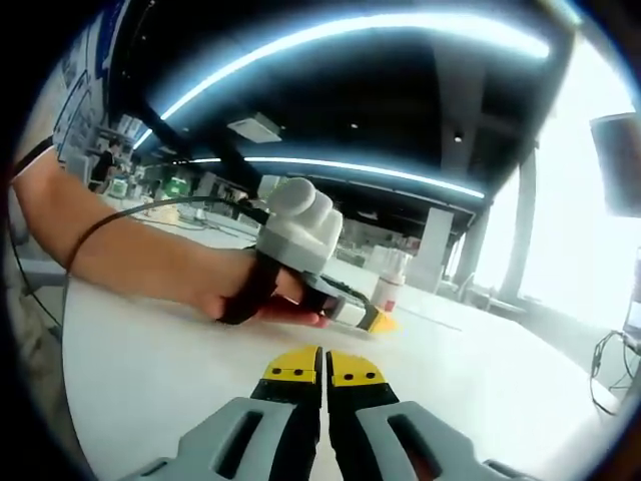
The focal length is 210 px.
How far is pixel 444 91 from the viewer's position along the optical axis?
5.119ft

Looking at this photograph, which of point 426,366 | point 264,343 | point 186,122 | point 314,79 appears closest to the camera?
point 264,343

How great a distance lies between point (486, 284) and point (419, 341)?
2.899 metres

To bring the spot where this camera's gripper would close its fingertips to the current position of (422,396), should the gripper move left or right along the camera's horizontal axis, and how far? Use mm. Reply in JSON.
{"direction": "right", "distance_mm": 74}

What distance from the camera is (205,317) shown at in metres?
0.177

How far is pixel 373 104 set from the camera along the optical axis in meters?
2.288

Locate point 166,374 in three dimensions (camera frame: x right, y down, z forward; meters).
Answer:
(-0.099, 0.077, 0.084)

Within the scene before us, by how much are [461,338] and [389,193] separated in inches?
196.77

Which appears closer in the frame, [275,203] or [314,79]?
[275,203]

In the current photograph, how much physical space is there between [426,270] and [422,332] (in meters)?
0.868

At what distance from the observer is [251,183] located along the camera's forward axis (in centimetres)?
469.9

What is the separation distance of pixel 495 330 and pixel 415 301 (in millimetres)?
305

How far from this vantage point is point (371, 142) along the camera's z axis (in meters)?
3.180

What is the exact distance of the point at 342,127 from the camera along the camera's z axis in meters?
2.999

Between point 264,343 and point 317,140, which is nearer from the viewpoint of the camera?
point 264,343

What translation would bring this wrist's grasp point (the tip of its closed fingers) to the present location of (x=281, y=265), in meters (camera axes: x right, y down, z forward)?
(-0.053, -0.040, 0.058)

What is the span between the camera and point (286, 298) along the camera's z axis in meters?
0.201

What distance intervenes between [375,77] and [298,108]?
138.8cm

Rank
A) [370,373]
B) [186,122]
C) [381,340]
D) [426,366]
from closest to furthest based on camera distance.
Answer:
1. [370,373]
2. [426,366]
3. [381,340]
4. [186,122]

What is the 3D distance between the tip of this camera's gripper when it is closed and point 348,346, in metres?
0.112

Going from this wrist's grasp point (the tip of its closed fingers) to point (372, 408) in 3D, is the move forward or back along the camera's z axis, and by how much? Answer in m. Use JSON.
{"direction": "back", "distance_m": 0.071}

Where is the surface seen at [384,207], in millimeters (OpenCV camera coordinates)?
(1349, -980, 5055)

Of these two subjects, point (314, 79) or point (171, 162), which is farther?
point (171, 162)

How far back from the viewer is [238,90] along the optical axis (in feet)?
7.992

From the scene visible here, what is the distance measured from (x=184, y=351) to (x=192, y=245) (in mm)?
87

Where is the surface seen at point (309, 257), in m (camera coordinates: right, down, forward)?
(-0.017, 0.008, 0.189)

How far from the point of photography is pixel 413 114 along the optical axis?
220.4 cm
